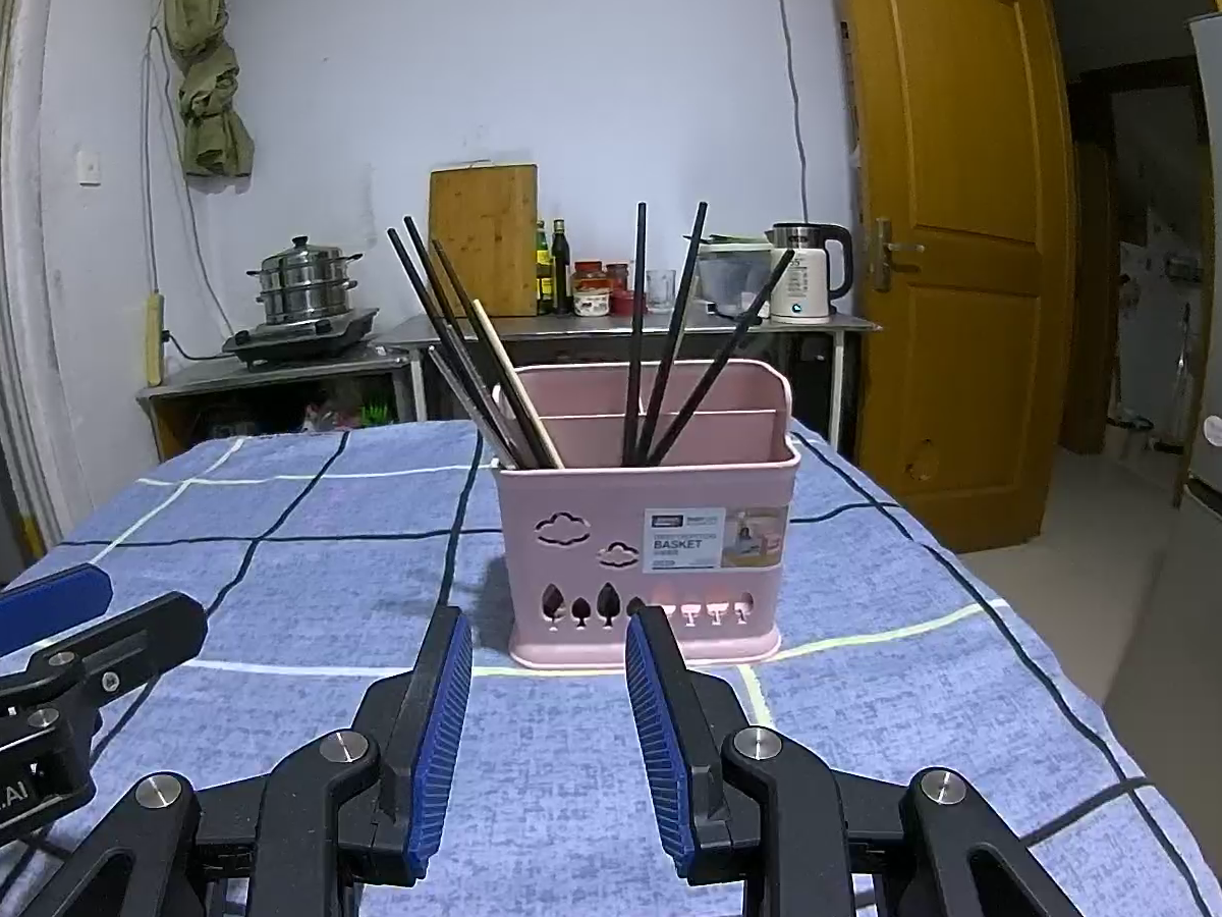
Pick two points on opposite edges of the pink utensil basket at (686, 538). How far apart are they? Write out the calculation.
Real span ≈ 13.6 cm
Opposite edges: (501, 518), (788, 510)
Span in the image = √((788 - 501)² + (518 - 510)²) = 287 px
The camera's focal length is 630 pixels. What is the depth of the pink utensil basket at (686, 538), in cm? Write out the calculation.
Distance = focal length · real span / span in the image = 630 · 13.6 / 287 = 29.9 cm
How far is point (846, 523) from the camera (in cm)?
42.9
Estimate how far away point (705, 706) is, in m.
0.09
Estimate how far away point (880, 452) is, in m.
1.52
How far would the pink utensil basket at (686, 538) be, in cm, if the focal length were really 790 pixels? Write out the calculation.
Distance = focal length · real span / span in the image = 790 · 13.6 / 287 = 37.4 cm
